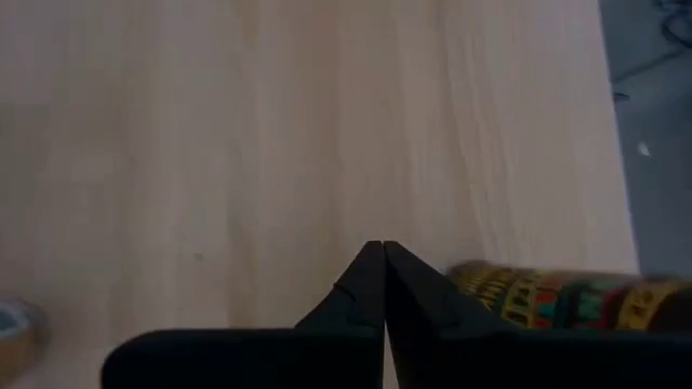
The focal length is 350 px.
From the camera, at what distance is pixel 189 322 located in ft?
0.84

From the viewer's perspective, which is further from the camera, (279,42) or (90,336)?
(90,336)

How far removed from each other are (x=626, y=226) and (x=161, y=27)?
348 mm

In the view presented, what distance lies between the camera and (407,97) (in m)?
0.16

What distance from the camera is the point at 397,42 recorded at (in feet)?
0.53

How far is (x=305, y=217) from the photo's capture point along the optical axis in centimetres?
14.0

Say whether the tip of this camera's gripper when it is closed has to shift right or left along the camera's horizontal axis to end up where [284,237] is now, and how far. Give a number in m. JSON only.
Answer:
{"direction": "left", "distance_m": 0.036}

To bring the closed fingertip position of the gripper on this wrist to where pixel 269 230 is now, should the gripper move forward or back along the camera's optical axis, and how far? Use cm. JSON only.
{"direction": "forward", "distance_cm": 2.6}

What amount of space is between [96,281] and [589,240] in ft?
1.01

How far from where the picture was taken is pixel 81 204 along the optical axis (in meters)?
0.25

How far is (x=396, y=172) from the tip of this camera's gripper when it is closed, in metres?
0.05

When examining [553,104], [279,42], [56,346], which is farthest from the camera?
[56,346]

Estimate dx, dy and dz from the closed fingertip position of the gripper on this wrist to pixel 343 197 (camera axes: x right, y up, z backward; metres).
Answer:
(-0.013, 0.018, -0.035)

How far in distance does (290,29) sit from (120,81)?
19.6 cm

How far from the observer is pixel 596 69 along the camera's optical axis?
0.19m

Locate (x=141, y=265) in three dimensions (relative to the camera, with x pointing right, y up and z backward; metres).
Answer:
(-0.153, -0.051, -0.256)

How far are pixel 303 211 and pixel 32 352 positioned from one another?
0.777 ft

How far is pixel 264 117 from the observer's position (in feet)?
0.47

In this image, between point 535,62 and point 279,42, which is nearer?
point 279,42

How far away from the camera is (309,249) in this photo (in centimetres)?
13.8

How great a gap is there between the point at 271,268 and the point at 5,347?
0.23 meters

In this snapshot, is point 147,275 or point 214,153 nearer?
point 147,275

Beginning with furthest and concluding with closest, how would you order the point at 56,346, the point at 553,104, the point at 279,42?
the point at 56,346, the point at 553,104, the point at 279,42

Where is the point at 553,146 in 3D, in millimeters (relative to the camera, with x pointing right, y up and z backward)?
(100, 25, -172)

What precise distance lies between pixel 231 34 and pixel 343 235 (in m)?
0.24

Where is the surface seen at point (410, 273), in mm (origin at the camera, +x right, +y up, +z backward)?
(14, -18, -81)

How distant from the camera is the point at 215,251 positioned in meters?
0.27
